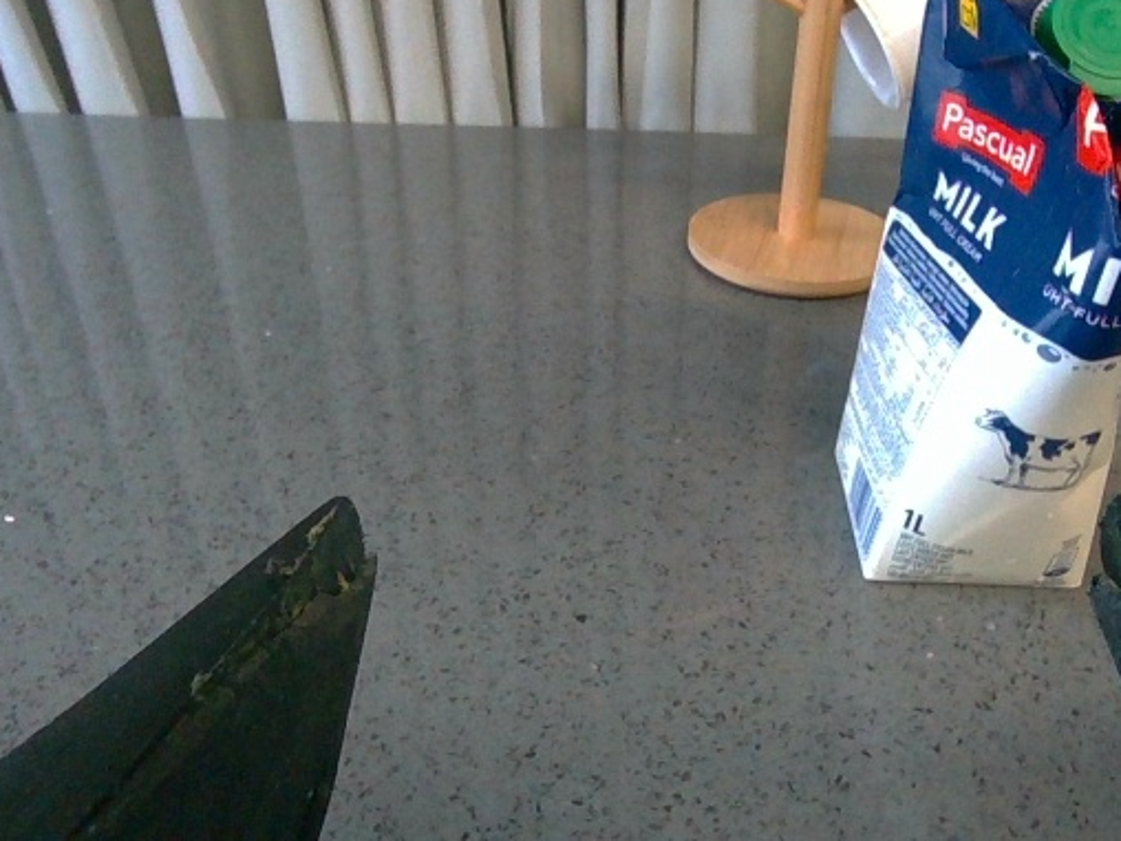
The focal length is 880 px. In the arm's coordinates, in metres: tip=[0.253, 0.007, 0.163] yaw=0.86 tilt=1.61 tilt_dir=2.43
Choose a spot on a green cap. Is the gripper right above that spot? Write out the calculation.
Green cap: at (1106, 25)
Where the gripper would land: below the picture
Gap right in the picture ≈ 0.108 m
Gap up in the picture ≈ 0.146 m
Picture right, in the arm's axes = (cos(yaw), sin(yaw)) = (cos(0.86), sin(0.86)) = (0.652, 0.758)
Picture up, in the arm's axes = (-sin(yaw), cos(yaw)) = (-0.758, 0.652)
Move = gap right · picture right + gap up · picture up = 0.108 · (0.652, 0.758) + 0.146 · (-0.758, 0.652) = (-0.040, 0.177) m
New position = tip + move = (0.253, 0.007) + (-0.040, 0.177) = (0.213, 0.184) m
Length of the move = √((-0.040)² + 0.177²) = 0.181 m
Lined up (within 0.02 m)? 0.181 ≥ 0.02, so no
